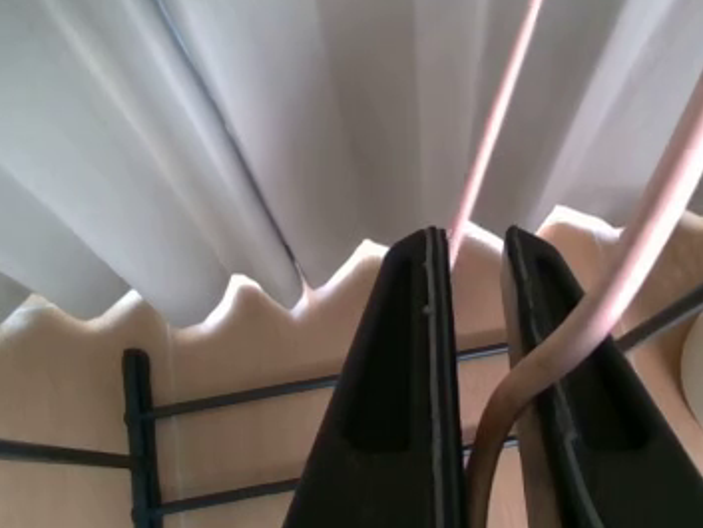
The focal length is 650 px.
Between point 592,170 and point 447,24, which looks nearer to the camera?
point 447,24

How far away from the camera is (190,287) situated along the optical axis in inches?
44.04

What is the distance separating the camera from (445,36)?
632 millimetres

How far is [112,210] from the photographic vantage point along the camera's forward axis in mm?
830

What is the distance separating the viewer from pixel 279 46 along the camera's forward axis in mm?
607

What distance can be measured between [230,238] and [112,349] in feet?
1.443

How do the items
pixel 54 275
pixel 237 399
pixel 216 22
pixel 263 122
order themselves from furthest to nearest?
pixel 237 399 > pixel 54 275 > pixel 263 122 > pixel 216 22

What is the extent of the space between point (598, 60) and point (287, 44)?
0.318 metres

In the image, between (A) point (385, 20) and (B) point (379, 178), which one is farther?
(B) point (379, 178)

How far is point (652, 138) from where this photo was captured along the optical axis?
3.081ft

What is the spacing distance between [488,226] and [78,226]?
66.8 cm

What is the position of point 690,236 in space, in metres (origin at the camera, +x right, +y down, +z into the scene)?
(0.672, -0.056, 1.234)

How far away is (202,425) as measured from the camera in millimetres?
1185

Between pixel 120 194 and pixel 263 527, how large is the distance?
62.2cm

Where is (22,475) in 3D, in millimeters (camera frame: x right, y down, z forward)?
(-569, 370, 1183)

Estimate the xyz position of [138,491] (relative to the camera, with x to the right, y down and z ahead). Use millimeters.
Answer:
(-357, 384, 1127)

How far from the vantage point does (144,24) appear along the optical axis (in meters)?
0.518

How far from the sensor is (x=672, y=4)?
2.264 feet

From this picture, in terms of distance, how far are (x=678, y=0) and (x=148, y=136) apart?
0.603 meters

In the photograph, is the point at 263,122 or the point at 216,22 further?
the point at 263,122

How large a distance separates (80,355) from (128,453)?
20.9 cm

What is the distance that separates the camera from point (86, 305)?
1.174m

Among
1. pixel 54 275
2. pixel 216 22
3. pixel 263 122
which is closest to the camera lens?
pixel 216 22
